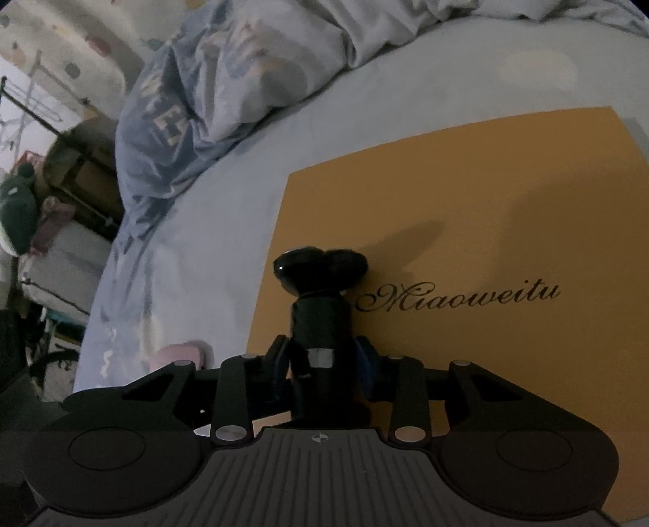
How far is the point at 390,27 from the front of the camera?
337 millimetres

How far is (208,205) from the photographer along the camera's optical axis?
1.480ft

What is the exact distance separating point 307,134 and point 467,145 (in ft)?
0.824

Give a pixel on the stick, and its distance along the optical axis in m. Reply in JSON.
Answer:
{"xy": [321, 283], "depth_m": 0.136}

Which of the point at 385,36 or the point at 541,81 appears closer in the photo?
the point at 541,81

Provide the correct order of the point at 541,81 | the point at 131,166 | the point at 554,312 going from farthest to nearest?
the point at 131,166, the point at 541,81, the point at 554,312

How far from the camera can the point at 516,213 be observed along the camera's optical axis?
13.5 cm

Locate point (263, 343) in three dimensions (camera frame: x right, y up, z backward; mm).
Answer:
(-38, -47, -196)

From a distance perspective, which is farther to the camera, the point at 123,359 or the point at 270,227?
the point at 123,359

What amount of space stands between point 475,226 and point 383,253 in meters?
0.056

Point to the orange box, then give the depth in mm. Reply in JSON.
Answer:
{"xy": [507, 227], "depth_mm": 136}

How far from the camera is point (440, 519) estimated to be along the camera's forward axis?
33 millimetres

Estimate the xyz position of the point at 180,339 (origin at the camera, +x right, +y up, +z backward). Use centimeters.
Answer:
(-17.5, -8.4, -34.5)

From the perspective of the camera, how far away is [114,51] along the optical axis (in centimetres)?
68.5

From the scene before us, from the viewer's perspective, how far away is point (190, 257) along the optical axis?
41.4 cm

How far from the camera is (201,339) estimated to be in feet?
1.045

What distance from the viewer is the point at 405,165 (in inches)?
7.54

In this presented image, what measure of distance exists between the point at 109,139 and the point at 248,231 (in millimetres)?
1264

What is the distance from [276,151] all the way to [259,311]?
271 mm
